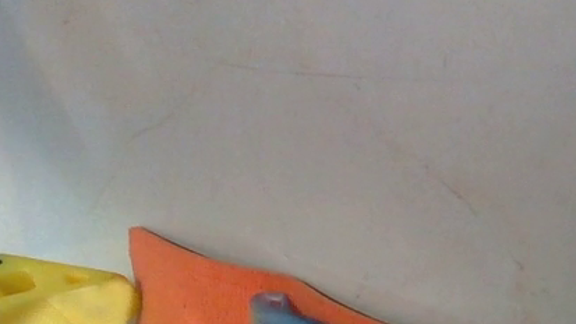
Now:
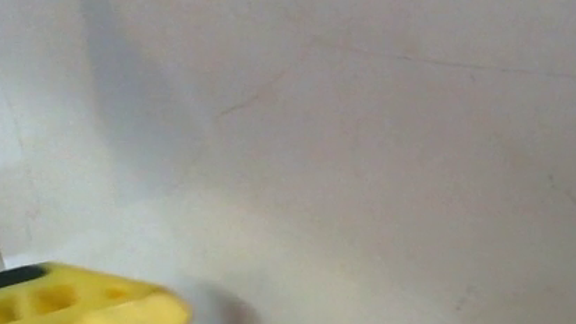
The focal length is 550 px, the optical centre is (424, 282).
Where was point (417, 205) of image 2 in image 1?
[317, 205]
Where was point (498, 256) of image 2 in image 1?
[389, 243]
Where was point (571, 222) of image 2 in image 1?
[445, 205]
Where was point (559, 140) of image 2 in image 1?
[430, 134]
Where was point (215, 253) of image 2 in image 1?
[131, 275]
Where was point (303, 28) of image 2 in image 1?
[208, 52]
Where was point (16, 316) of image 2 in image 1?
out of view
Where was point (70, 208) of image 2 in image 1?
out of view
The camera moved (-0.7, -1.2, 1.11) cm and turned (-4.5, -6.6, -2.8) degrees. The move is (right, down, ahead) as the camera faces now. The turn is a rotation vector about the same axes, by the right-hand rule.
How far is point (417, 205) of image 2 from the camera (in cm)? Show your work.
Same point in image 1: (317, 205)
Lens distortion: small
Without the rotation = (317, 205) rotated by (4.5, 6.6, 2.8) degrees = (385, 158)
Parallax in y = 158 - 205 = -47 px
Pixels from centre = 158 - 282 = -124 px
Depth = (focal length * move down - pixels from centre * move ahead) / parallax = (550 * (-1.2) - (-124) * 1.11) / (-47) = (-660 - (-137.64)) / (-47) = -522.36 / (-47) = 11.1 cm
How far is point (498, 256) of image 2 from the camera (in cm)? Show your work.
Same point in image 1: (389, 243)
Lens distortion: small
Without the rotation = (389, 243) rotated by (4.5, 6.6, 2.8) degrees = (455, 199)
Parallax in y = 199 - 256 = -57 px
Pixels from centre = 199 - 282 = -83 px
Depth = (focal length * move down - pixels from centre * move ahead) / parallax = (550 * (-1.2) - (-83) * 1.11) / (-57) = (-660 - (-92.13)) / (-57) = -567.87 / (-57) = 10.0 cm
